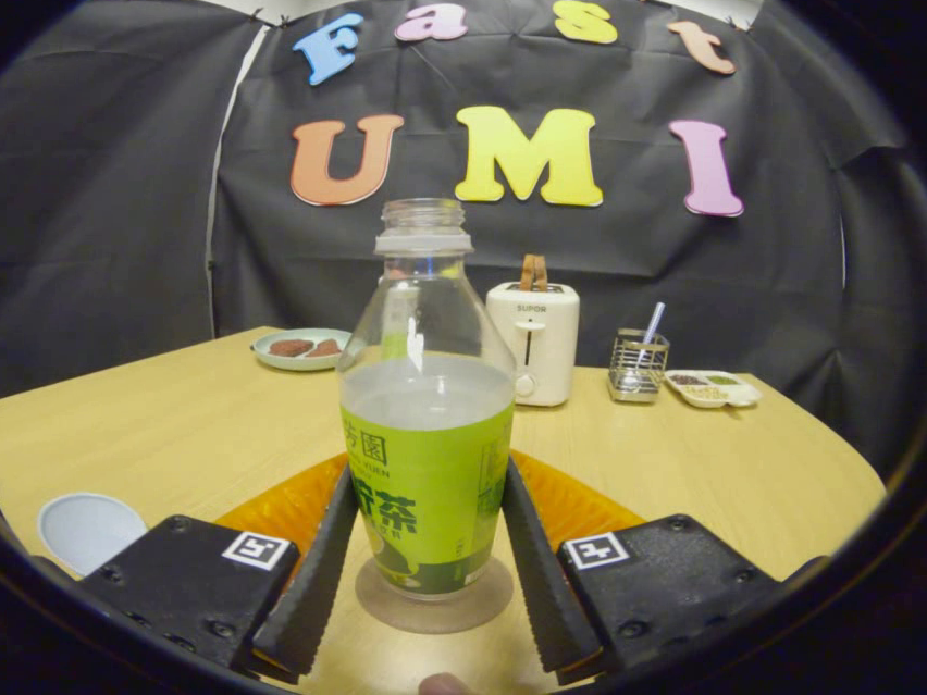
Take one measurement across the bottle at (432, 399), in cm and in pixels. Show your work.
Actual size: about 5.4 cm
Endpoints: (341, 399), (513, 399)
Apparent size = 513 - 341 = 172 px
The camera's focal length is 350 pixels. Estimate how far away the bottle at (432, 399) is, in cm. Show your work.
Distance from the camera = focal length * actual size / apparent size = 350 * 5.4 / 172 = 11.0 cm
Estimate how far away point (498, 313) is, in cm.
42.6
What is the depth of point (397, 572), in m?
0.11
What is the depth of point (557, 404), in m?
0.42
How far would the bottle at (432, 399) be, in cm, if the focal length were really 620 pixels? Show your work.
Distance from the camera = focal length * actual size / apparent size = 620 * 5.4 / 172 = 19.5 cm
